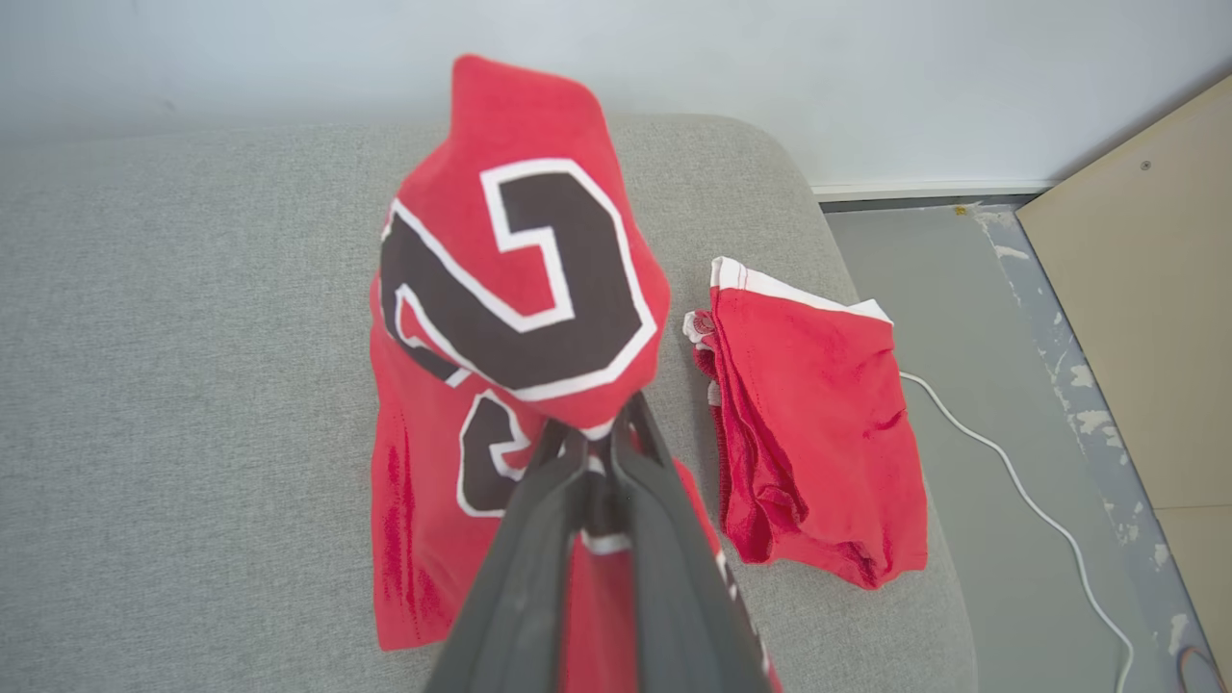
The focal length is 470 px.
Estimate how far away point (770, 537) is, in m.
0.228
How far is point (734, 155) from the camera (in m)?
0.374
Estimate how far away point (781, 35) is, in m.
0.443
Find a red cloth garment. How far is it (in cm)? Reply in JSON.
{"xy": [823, 506], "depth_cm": 22.0}
